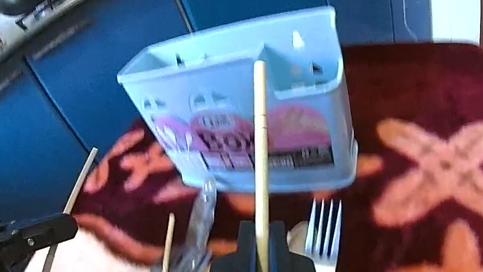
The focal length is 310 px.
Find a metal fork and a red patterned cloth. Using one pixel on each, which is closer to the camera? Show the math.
Metal fork: pixel (322, 239), depth ≈ 21.4 cm
Red patterned cloth: pixel (457, 222), depth ≈ 19.2 cm
Depths: 19.2 < 21.4
Answer: red patterned cloth
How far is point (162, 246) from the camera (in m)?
0.26
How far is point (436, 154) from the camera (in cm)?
24.9
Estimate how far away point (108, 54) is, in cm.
60.8
